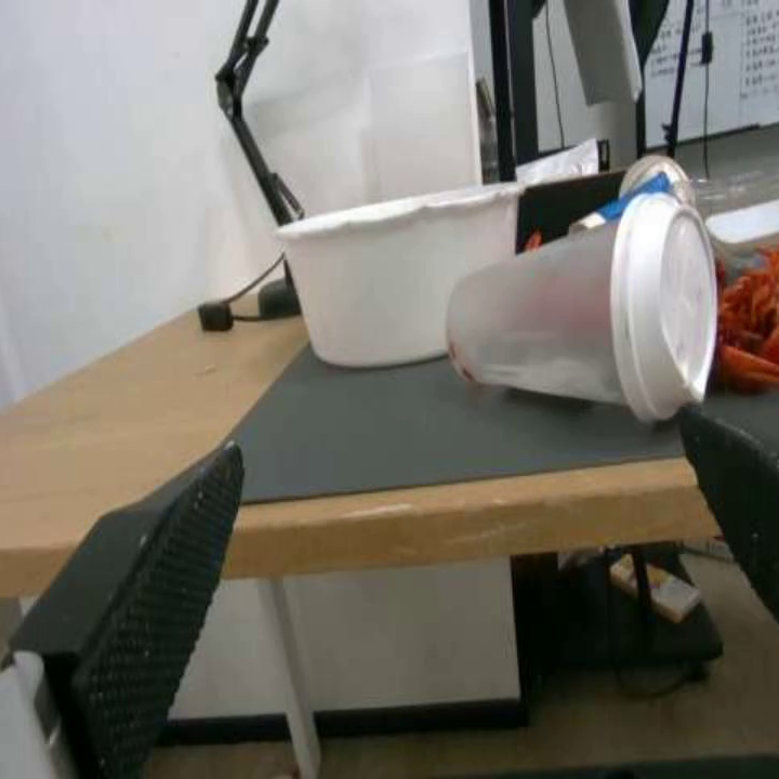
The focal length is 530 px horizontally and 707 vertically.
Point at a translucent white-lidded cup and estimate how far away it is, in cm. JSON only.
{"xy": [603, 315], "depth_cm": 25.3}
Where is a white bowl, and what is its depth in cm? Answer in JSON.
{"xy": [379, 268], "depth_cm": 39.4}
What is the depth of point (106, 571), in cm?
7.9
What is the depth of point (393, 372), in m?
0.42
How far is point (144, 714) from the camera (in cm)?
8.0
